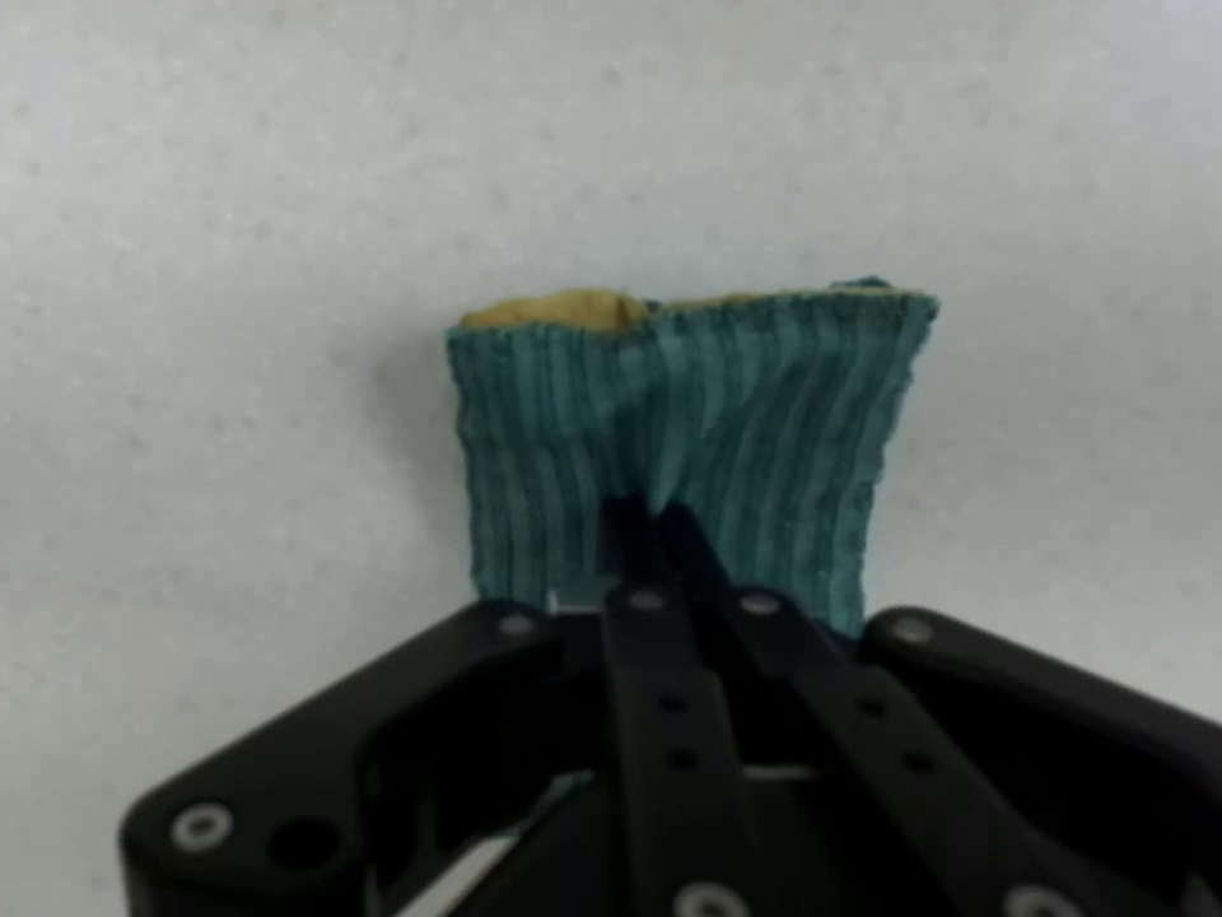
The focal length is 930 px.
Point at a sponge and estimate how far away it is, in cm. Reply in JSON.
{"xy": [770, 409], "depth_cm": 15.5}
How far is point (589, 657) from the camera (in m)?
0.123
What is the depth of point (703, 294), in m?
0.175
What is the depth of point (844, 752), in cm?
9.1
